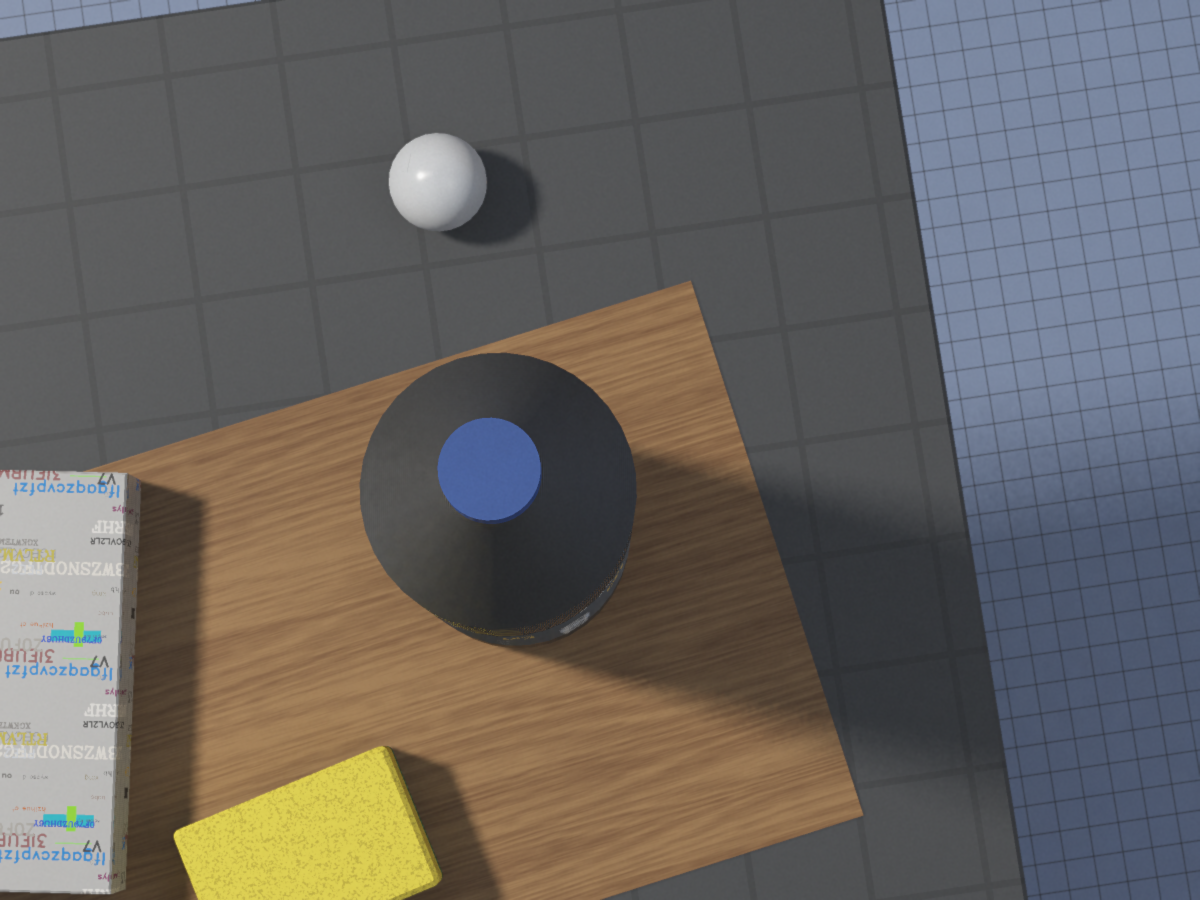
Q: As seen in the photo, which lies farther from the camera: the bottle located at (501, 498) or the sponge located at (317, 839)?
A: The sponge
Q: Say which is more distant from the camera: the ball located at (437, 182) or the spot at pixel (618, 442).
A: The ball located at (437, 182)
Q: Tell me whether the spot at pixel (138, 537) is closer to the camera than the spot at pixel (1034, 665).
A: Yes
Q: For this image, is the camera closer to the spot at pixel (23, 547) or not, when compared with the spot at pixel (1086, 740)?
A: Yes
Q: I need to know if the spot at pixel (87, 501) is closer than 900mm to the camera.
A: No
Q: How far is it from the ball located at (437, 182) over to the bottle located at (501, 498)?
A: Approx. 311mm
